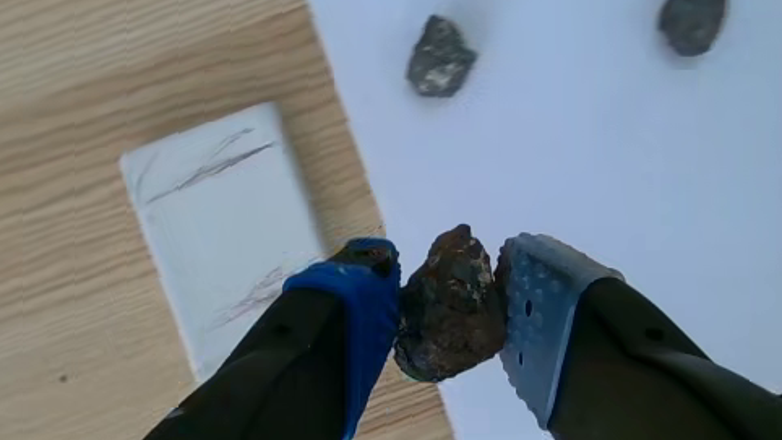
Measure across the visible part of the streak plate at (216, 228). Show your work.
True span: about 6.0 cm
Edge pixels: (158, 268), (309, 213)
Span in pixels = sqrt((309 - 158)^2 + (268 - 213)^2) = 161 px
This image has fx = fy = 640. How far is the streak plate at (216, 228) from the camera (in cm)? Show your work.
Distance = focal length * true span / span in pixels = 640 * 6.0 / 161 = 23.9 cm
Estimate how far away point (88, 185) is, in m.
0.250
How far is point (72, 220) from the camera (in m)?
0.250
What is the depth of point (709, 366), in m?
0.089
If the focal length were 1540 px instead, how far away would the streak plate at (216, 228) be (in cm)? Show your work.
Distance = focal length * true span / span in pixels = 1540 * 6.0 / 161 = 57.4 cm
